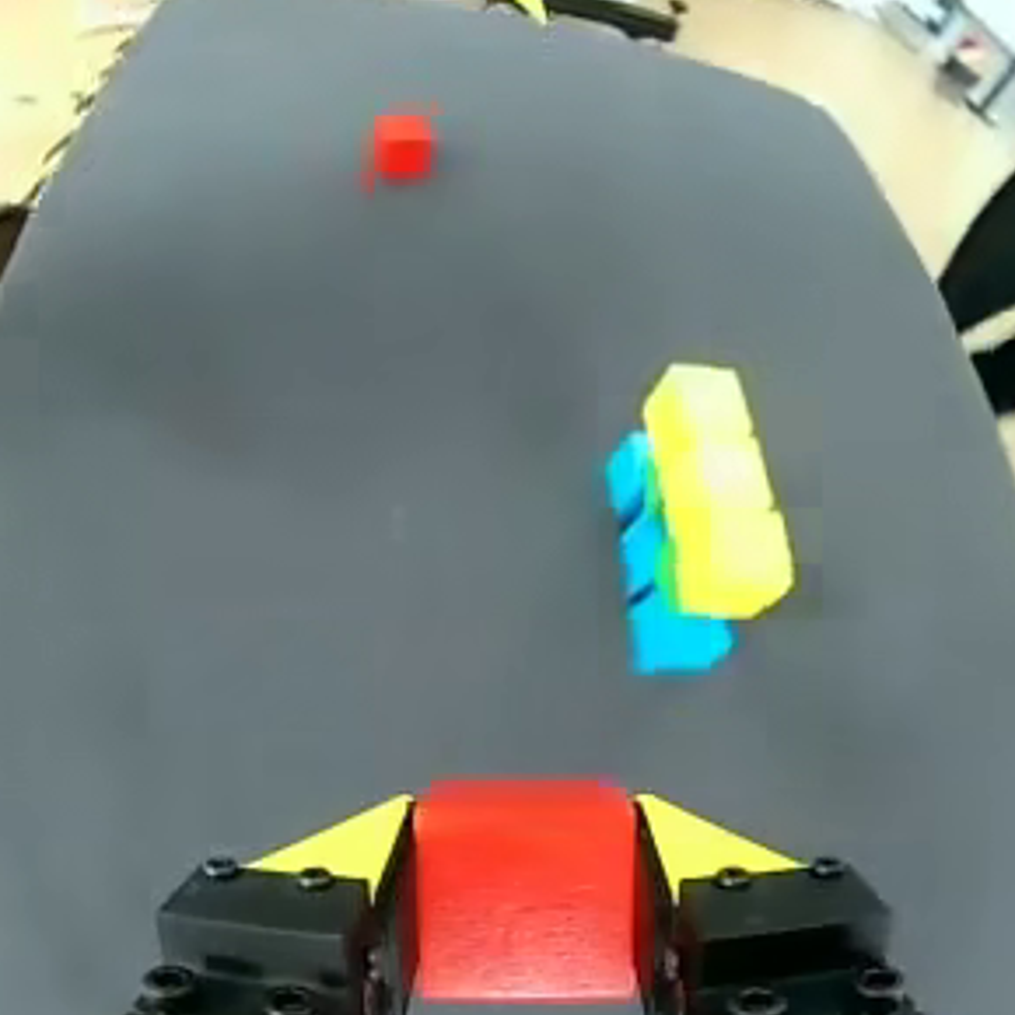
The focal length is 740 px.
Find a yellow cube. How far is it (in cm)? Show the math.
Position in the image: (726, 554)
Endpoints: (673, 565), (792, 565)
Size in pixels = 792 - 673 = 119 px
True size ~ 4.4 cm
Depth = focal length * true size / size in pixels = 740 * 4.4 / 119 = 27.4 cm
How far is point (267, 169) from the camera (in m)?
0.385
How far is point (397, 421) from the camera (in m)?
0.336
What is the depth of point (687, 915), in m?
0.072
